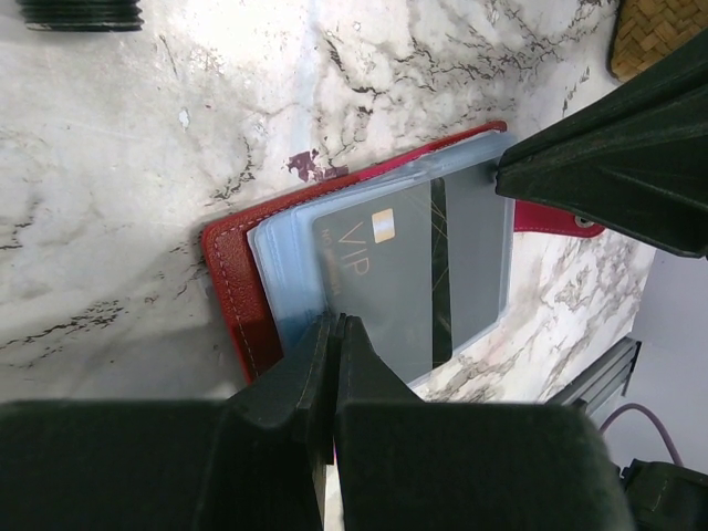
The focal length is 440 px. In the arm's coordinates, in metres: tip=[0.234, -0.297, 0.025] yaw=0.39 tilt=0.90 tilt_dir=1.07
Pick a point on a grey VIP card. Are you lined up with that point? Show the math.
Grey VIP card: pixel (387, 288)
Spot straight below the gripper: (313, 313)
Gap right in the image ≈ 0.026 m
Gap up in the image ≈ 0.007 m
Image right, in the arm's axes = (cos(yaw), sin(yaw)) = (cos(0.39), sin(0.39)) = (0.925, 0.380)
Image up, in the arm's axes = (-sin(yaw), cos(yaw)) = (-0.380, 0.925)
Move = gap right * image right + gap up * image up = 0.026 * (0.925, 0.380) + 0.007 * (-0.380, 0.925) = (0.021, 0.016) m
Goal = tip + move = (0.234, -0.297) + (0.021, 0.016) = (0.255, -0.281) m
Length of the move = sqrt(0.021^2 + 0.016^2) = 0.026 m
Lined up (within 0.02 m)? 0.026 >= 0.02, so no
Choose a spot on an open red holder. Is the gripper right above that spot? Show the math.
Open red holder: pixel (230, 282)
Spot straight below the gripper: (313, 313)
Gap right in the image ≈ -0.032 m
Gap up in the image ≈ 0.022 m
Image right, in the arm's axes = (cos(yaw), sin(yaw)) = (cos(0.39), sin(0.39)) = (0.925, 0.380)
Image up, in the arm's axes = (-sin(yaw), cos(yaw)) = (-0.380, 0.925)
Move = gap right * image right + gap up * image up = -0.032 * (0.925, 0.380) + 0.022 * (-0.380, 0.925) = (-0.038, 0.008) m
Goal = tip + move = (0.234, -0.297) + (-0.038, 0.008) = (0.196, -0.289) m
Length of the move = sqrt((-0.038)^2 + 0.008^2) = 0.039 m
Lined up (within 0.02 m)? 0.039 >= 0.02, so no
